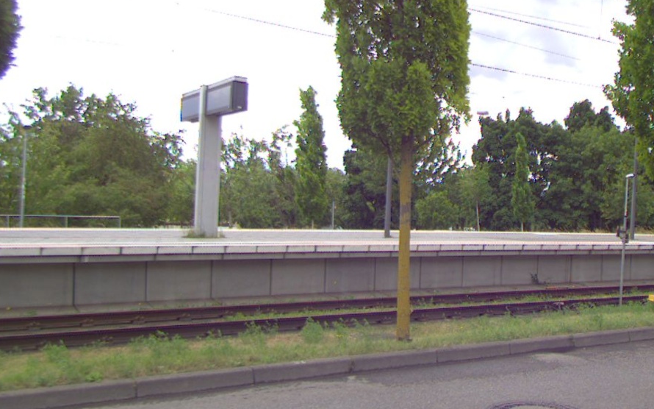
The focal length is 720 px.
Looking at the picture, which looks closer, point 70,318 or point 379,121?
point 379,121

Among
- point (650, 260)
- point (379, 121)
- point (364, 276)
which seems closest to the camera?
point (379, 121)

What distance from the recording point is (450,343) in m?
7.60

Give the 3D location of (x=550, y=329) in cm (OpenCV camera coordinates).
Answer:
(266, 143, 837)

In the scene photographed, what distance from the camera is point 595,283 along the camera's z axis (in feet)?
55.9

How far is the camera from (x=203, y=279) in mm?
13999

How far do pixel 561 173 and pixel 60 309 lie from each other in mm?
43217

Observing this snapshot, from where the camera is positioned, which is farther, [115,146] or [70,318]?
[115,146]

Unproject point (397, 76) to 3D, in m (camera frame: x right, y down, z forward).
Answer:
(0.88, -1.50, 8.81)

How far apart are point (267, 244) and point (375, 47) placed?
18.8 feet

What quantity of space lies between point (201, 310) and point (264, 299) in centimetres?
111

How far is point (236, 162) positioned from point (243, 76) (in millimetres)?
14635

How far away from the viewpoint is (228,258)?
46.6 feet

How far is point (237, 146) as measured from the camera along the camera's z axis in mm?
29850

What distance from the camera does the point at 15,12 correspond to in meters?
7.27

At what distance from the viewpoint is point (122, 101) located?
49.6 metres

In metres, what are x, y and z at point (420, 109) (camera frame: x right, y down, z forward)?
(1.13, -1.08, 8.57)

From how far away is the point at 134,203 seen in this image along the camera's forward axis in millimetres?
39335

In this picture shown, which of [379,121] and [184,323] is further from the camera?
[184,323]

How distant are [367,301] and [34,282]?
580 centimetres

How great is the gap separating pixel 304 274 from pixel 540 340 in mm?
7372

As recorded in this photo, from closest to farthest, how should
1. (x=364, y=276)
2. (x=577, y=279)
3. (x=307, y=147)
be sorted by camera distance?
(x=364, y=276)
(x=577, y=279)
(x=307, y=147)

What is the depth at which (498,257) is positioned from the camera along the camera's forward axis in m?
17.3
